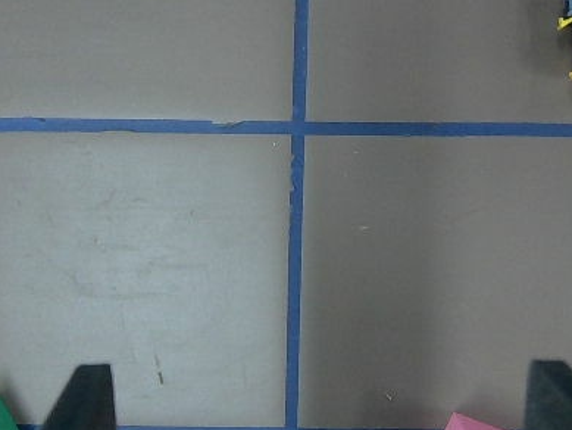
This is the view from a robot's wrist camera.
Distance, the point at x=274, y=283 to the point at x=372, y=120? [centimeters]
About 14.3 cm
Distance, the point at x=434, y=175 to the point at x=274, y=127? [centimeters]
About 12.4 cm
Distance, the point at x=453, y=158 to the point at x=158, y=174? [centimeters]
About 21.9 cm
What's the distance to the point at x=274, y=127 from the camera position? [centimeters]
About 50.6 cm
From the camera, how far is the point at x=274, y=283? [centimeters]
About 52.3 cm
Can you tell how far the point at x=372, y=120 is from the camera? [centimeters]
About 50.7 cm
